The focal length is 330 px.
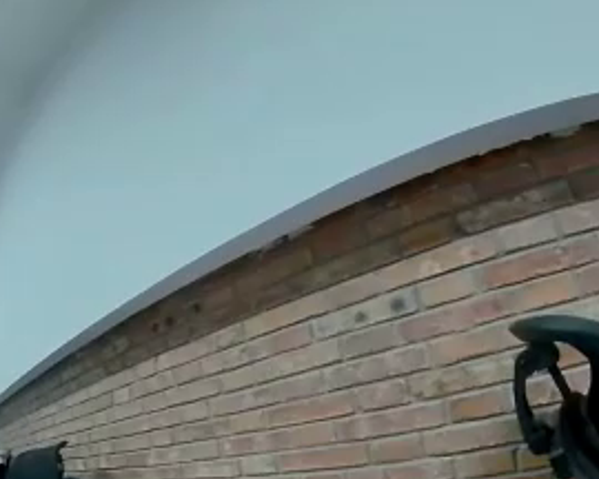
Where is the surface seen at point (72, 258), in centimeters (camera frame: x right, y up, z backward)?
(-80.1, -1.6, -108.3)

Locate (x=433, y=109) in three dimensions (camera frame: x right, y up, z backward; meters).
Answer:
(0.237, 0.245, -0.620)

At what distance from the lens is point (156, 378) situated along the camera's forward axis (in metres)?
0.939

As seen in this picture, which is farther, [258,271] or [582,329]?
[258,271]

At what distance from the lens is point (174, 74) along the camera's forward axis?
1.013m

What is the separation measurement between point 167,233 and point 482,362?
78.1 cm

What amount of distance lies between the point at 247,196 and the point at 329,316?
1.044 ft

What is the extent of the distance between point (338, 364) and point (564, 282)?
487 millimetres

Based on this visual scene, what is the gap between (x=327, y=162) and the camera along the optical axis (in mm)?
687

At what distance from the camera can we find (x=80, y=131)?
124.9 cm

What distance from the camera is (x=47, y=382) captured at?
1.308 meters

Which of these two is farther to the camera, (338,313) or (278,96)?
(278,96)

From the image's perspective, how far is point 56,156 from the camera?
1333 millimetres

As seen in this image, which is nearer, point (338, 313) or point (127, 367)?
point (338, 313)

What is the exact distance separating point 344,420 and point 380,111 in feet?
2.076

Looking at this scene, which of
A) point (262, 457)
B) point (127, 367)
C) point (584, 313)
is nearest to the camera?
point (584, 313)

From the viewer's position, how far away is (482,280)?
0.618 m

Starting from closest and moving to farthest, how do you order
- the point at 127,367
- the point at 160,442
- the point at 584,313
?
the point at 584,313
the point at 160,442
the point at 127,367

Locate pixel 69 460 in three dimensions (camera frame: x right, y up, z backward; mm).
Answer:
(-1088, -925, -1112)

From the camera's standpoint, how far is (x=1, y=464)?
1053 mm

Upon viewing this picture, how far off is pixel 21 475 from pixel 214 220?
1226mm

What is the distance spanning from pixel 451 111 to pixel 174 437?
3.532 ft

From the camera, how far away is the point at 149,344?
987 millimetres
